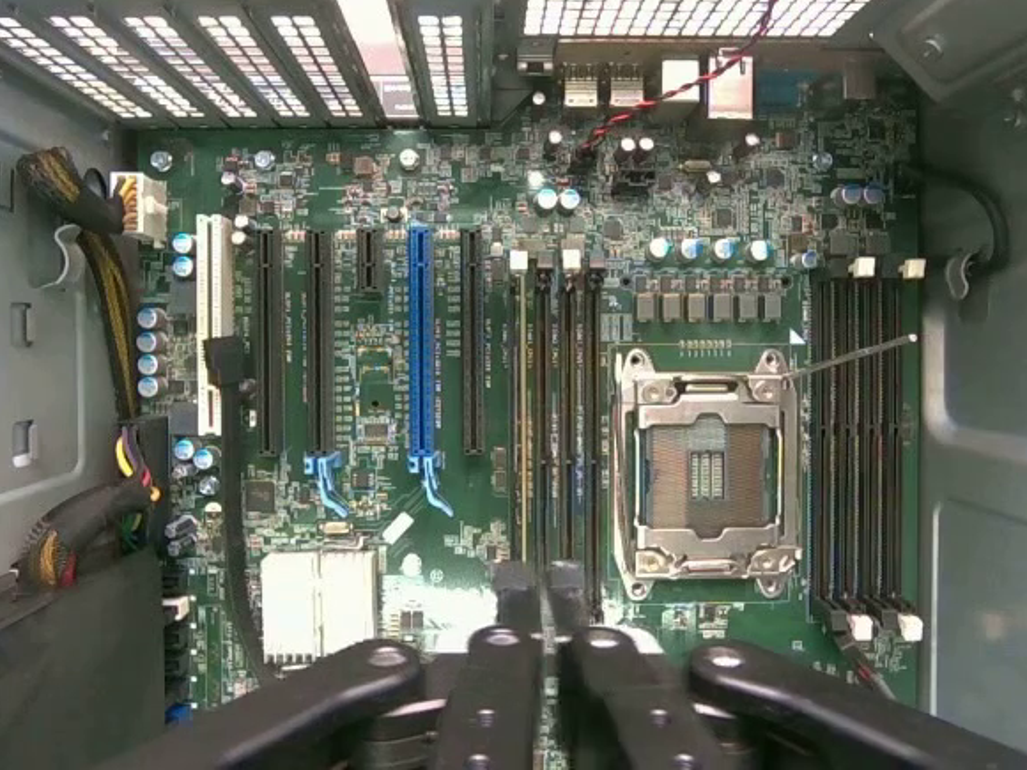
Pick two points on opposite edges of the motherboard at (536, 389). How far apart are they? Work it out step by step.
Physical size: about 31.7 cm
Endpoints: (141, 392), (918, 387)
Apparent size = sqrt((918 - 141)^2 + (392 - 387)^2) = 777 px
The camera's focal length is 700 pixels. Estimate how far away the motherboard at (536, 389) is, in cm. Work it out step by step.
Depth = focal length * physical size / apparent size = 700 * 31.7 / 777 = 28.6 cm
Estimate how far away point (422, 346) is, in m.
0.280
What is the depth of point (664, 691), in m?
0.090
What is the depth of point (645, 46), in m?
0.254
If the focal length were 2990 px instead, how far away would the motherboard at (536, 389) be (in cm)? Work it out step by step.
Depth = focal length * physical size / apparent size = 2990 * 31.7 / 777 = 122.0 cm
